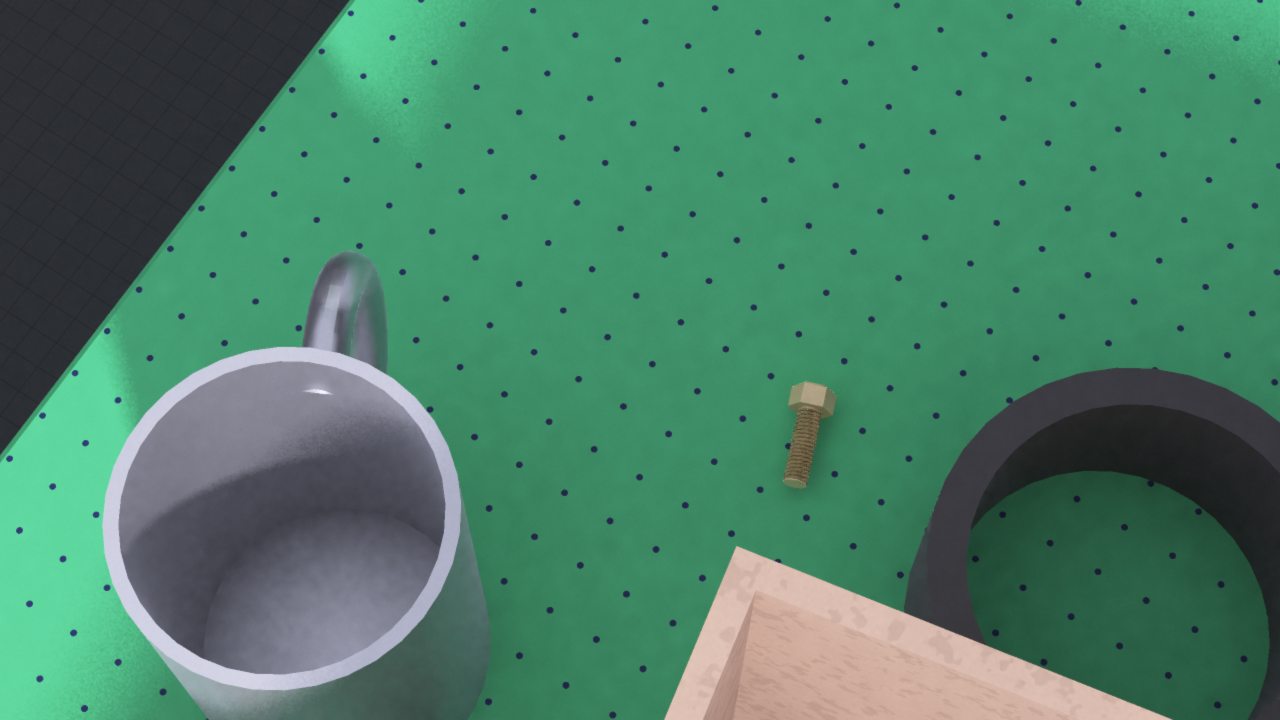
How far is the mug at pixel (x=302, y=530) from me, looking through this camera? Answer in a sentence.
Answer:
Measured from the camera, the mug at pixel (x=302, y=530) is 58.0 cm away.
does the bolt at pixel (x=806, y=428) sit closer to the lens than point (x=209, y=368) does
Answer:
no
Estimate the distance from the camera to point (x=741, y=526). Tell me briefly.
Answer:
The camera sees point (x=741, y=526) at a depth of 58.5 cm.
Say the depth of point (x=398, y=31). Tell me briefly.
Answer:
The distance from the camera to point (x=398, y=31) is 62.9 cm.
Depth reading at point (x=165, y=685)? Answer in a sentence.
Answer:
In this image, the depth of point (x=165, y=685) is roughly 57.1 cm.
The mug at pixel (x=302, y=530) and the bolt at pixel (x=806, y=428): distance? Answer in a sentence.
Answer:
Measured point to point, the mug at pixel (x=302, y=530) and the bolt at pixel (x=806, y=428) are 12.0 cm apart.
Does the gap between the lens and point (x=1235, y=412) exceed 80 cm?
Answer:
no
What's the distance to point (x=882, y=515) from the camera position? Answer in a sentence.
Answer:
By my estimate, point (x=882, y=515) is 58.6 cm from the camera.
